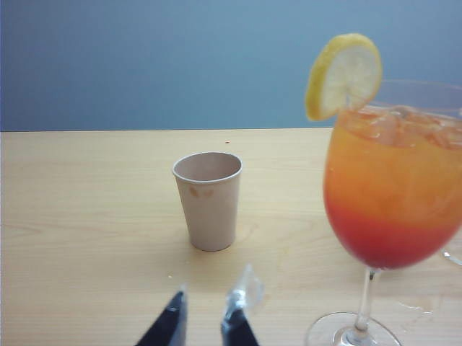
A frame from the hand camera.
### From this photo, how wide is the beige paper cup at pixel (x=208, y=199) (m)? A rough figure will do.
I'd put it at 0.06m.

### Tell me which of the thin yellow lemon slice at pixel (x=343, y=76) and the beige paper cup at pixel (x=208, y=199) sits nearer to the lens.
The thin yellow lemon slice is in front.

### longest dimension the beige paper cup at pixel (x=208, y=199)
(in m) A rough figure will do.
Somewhere around 0.11m.

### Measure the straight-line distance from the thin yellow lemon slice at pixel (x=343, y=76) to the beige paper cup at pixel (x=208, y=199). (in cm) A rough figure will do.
~19cm

